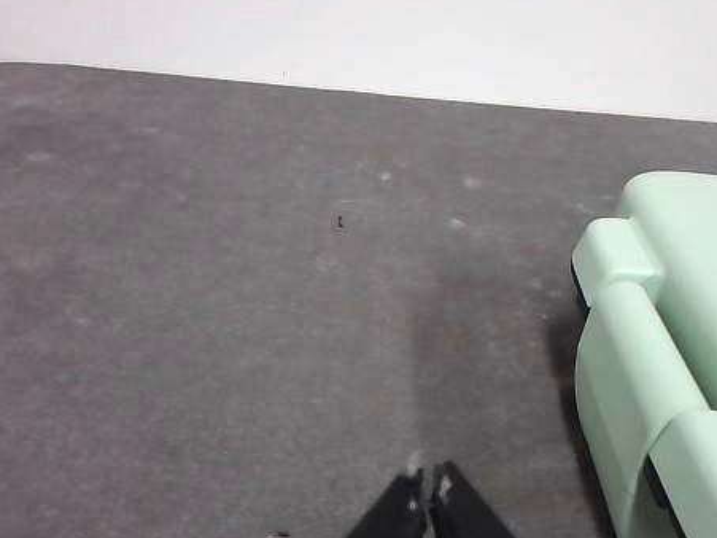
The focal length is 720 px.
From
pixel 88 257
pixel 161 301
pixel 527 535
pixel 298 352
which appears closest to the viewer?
pixel 527 535

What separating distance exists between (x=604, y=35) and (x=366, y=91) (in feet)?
0.74

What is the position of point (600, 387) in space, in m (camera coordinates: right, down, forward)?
(0.089, 0.044, 0.257)

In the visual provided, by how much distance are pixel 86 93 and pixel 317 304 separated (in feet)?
1.20

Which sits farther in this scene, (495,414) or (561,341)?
(561,341)

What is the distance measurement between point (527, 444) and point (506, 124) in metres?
0.41

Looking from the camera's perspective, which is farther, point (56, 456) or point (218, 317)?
point (218, 317)

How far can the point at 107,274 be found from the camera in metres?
0.39

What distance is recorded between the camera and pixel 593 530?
10.02 inches

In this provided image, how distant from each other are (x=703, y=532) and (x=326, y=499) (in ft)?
0.45

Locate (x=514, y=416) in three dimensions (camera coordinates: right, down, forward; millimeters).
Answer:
(68, 64, 308)

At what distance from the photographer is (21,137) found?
54.0 centimetres

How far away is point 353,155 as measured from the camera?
557mm

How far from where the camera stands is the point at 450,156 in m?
0.57

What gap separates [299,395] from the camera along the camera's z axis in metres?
0.32

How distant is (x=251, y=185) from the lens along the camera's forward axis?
1.634 ft

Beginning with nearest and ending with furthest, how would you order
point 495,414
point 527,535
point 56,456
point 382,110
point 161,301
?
point 527,535 < point 56,456 < point 495,414 < point 161,301 < point 382,110

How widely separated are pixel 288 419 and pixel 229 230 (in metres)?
0.17

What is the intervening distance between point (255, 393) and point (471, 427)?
3.69 inches

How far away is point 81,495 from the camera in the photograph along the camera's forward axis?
263mm

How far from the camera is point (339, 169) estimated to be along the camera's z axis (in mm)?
534

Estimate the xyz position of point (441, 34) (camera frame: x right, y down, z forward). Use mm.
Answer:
(76, -214, 672)

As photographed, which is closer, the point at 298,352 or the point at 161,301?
the point at 298,352
